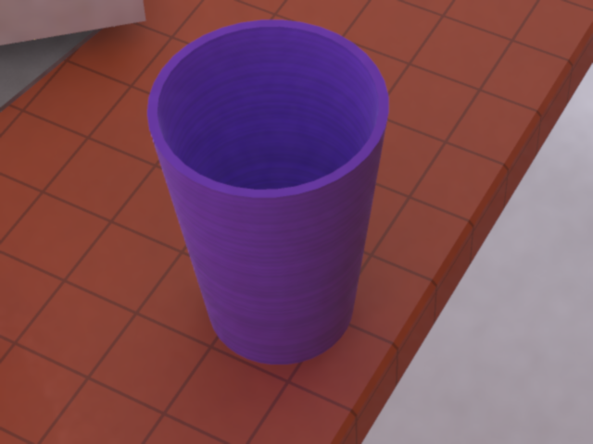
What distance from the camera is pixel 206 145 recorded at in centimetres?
52.5

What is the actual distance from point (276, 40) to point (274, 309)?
0.085m

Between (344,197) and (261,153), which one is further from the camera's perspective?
(261,153)

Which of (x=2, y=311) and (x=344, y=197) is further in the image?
(x=2, y=311)

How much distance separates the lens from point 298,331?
52.9 centimetres

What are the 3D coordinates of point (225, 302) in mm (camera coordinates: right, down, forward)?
(-23, 26, 521)

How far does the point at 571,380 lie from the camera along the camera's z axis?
1.549m

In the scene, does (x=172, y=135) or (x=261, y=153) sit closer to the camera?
(x=172, y=135)

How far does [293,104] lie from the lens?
1.724 feet

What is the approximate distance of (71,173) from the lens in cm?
60.3

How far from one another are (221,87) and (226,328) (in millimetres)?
82

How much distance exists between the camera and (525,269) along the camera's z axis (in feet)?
5.359

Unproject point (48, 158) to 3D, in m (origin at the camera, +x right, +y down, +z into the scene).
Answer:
(-0.093, -0.024, 0.608)

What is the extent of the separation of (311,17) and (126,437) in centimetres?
20.5

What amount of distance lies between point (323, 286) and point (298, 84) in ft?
0.215

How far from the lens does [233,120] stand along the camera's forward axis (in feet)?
1.729

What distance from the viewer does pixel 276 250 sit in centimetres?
48.5
